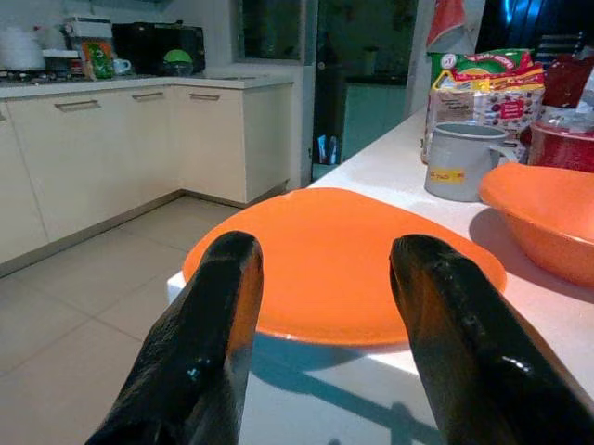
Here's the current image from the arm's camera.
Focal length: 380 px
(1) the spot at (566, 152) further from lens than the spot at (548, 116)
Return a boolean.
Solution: False
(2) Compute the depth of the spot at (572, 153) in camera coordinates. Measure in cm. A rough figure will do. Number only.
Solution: 40
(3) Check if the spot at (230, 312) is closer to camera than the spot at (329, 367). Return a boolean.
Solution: True
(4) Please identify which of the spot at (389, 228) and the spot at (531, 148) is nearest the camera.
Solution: spot at (389, 228)
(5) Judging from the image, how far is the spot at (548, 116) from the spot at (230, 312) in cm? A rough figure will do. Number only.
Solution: 58
